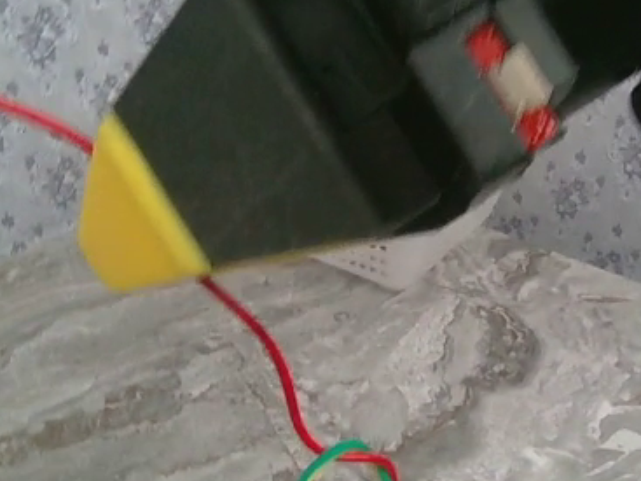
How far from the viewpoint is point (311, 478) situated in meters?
0.397

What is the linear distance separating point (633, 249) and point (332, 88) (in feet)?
2.112

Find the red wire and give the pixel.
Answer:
(285, 383)

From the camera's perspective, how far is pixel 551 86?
10.4 centimetres

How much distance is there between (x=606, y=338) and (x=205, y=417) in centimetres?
32.6

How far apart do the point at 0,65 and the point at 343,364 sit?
362 millimetres

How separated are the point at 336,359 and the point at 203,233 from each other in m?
0.381

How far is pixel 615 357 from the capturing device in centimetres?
51.6

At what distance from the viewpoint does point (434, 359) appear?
1.661 ft

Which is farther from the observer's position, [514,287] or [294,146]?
[514,287]

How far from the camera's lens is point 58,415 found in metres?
0.445

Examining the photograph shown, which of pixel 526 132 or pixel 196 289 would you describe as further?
pixel 196 289

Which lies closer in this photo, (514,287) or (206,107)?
(206,107)

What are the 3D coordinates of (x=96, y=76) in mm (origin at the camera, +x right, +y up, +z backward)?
(-199, 147, -659)

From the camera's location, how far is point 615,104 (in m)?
0.650

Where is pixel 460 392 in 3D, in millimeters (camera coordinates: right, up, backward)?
(99, -108, -474)

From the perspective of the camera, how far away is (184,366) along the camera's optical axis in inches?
19.32

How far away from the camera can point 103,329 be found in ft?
1.723
